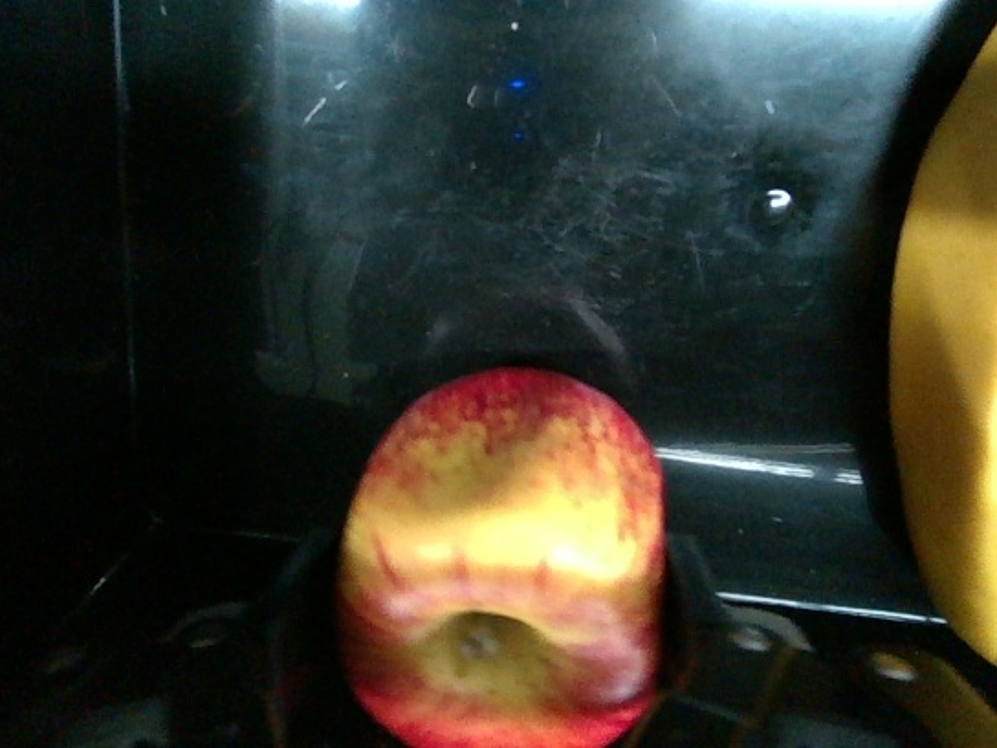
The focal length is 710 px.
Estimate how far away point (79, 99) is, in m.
0.15
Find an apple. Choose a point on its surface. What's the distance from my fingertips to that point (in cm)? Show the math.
Where the fingertips would meet: pixel (498, 584), depth ≈ 16.4 cm
Apple: pixel (503, 563), depth ≈ 11.8 cm
Forward = object depth − fingertip depth = 11.8 − 16.4 = -4.6 cm
Right of the fingertips ≈ 0.4 cm
Down from the fingertips ≈ -2.1 cm
Distance = √(forward² + right² + down²) = √((-4.6)² + 0.4² + (-2.1)²) = 5.1 cm
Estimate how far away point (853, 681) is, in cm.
10.4
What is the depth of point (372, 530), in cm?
12.4
